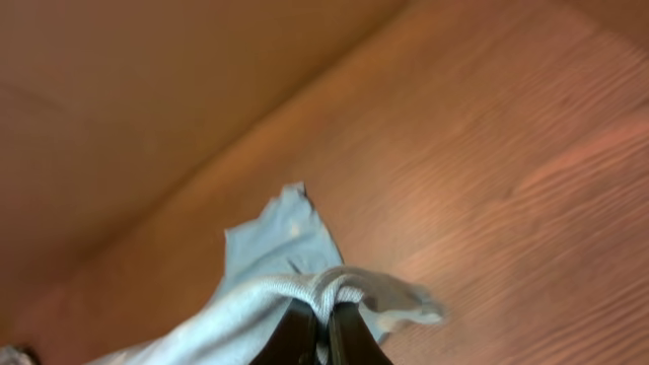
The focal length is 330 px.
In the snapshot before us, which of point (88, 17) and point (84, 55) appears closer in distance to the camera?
point (88, 17)

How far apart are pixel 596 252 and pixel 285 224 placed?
436 millimetres

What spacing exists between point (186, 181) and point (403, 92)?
47.0 centimetres

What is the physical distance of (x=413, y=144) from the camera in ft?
1.736

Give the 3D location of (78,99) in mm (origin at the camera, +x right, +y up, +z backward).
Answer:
(-328, 110, -440)

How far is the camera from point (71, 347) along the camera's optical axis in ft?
2.212

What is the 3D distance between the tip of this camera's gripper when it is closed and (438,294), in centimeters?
40.9

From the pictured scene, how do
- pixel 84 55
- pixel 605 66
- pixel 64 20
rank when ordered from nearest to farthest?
pixel 64 20
pixel 84 55
pixel 605 66

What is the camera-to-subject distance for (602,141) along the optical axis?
1.411 feet

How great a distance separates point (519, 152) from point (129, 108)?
0.576 meters

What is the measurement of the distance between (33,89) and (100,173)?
187 millimetres

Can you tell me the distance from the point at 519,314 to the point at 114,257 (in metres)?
0.759

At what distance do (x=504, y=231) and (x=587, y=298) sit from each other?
0.374 feet

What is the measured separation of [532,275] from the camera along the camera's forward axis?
16.38 inches

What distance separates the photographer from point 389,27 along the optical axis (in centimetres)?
61.4

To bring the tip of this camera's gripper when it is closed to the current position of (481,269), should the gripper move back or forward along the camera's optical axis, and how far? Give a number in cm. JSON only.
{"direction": "forward", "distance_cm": 34.5}

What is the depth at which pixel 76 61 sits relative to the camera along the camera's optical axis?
40.1cm

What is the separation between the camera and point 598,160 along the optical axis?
16.74 inches

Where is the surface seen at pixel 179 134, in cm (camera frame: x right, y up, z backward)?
(-25.3, 8.4, -58.7)

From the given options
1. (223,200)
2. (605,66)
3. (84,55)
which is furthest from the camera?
(223,200)

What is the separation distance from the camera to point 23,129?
0.429 m

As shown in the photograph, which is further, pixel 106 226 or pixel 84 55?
pixel 106 226

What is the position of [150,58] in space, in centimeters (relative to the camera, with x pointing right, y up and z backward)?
(-23.5, 16.9, -44.9)

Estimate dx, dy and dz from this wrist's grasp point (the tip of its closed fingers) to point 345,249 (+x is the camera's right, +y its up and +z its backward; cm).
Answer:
(3.8, -7.3, -42.4)

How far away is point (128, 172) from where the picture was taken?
0.589 metres

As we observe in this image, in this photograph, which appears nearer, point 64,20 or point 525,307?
point 64,20

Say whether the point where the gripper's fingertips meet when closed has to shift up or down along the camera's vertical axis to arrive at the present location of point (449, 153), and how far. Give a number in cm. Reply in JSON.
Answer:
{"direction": "up", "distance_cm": 7.7}
